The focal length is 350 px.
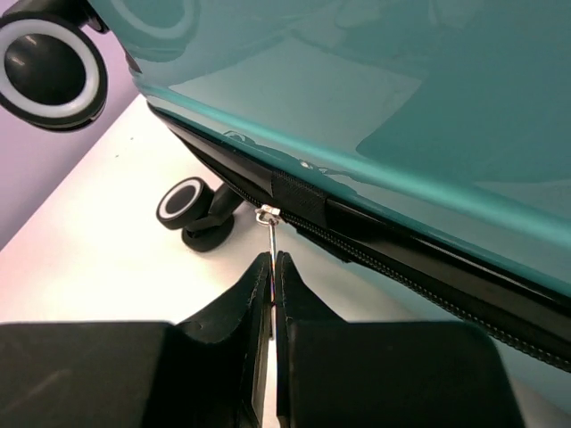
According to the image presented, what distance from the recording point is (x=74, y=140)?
22.36 inches

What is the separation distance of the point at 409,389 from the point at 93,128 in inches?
26.99

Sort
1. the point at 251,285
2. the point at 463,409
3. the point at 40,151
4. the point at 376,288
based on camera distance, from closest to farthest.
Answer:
the point at 463,409 < the point at 251,285 < the point at 376,288 < the point at 40,151

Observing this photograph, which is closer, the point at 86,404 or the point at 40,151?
the point at 86,404

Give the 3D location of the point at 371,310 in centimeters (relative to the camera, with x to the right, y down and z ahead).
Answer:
(5.3, 5.8, 22.5)

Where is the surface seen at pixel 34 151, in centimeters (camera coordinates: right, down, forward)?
(-40.4, -11.3, 52.7)

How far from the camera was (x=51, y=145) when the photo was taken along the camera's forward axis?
54.4 cm

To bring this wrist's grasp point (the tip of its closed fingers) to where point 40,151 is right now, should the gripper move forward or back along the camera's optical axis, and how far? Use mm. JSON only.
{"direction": "forward", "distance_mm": 384}

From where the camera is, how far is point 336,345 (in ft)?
0.100

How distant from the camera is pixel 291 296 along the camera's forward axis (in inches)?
3.71

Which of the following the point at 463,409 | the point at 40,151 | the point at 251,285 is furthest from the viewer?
the point at 40,151

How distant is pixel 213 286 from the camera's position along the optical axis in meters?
0.296

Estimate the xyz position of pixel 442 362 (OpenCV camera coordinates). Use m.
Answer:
(0.013, 0.012, 0.028)

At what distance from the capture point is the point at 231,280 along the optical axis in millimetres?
291

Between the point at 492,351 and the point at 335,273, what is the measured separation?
0.737ft

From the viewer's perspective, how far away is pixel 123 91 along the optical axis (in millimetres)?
615

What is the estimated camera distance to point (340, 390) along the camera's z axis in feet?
0.094

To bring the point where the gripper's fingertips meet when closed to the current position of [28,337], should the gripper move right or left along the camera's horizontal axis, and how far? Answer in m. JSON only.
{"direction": "left", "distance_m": 0.018}

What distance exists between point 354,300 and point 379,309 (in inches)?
0.71

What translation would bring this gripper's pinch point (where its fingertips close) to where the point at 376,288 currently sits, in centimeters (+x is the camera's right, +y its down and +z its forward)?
(6.3, 2.6, 8.3)

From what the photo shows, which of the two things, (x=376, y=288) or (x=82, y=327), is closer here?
(x=82, y=327)

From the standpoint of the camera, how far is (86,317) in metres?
0.336

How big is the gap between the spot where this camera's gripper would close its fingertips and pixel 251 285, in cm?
4.5

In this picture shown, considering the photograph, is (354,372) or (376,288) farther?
(376,288)

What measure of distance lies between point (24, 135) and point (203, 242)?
418mm
